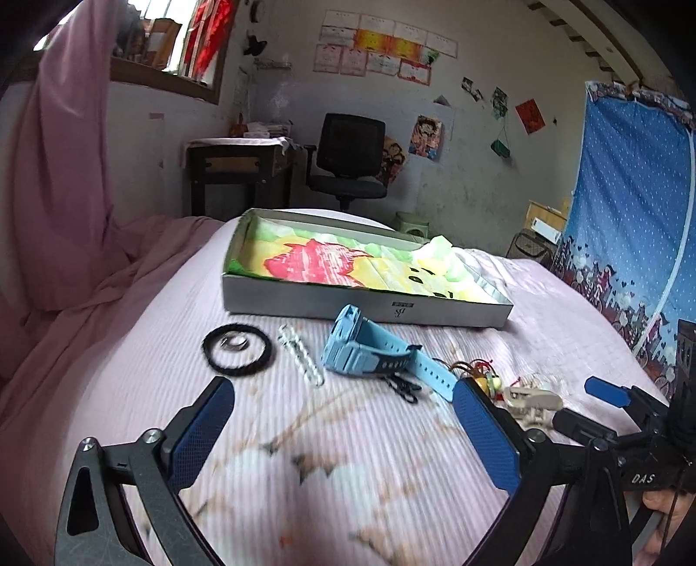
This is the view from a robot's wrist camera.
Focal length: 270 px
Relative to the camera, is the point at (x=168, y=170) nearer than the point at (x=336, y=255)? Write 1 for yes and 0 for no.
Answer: 0
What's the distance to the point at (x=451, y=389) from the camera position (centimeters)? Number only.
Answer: 18.4
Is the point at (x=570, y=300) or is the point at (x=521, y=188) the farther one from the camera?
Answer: point at (x=521, y=188)
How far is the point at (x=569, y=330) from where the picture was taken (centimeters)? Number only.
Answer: 37.7
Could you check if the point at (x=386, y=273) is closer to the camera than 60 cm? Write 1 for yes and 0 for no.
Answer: 1
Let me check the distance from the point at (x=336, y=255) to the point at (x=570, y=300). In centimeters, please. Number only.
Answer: 60.9
